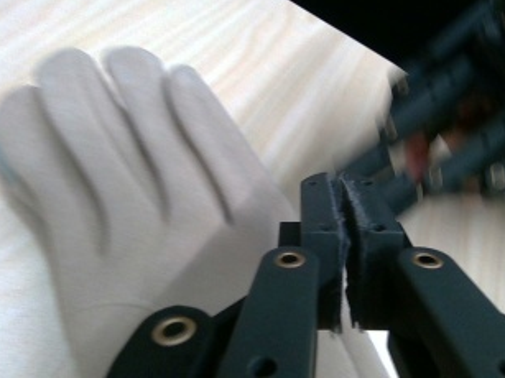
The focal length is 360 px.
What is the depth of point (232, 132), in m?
0.199
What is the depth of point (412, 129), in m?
0.171
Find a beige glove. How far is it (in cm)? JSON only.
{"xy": [152, 204], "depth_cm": 15.9}
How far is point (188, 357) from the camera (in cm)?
5.2
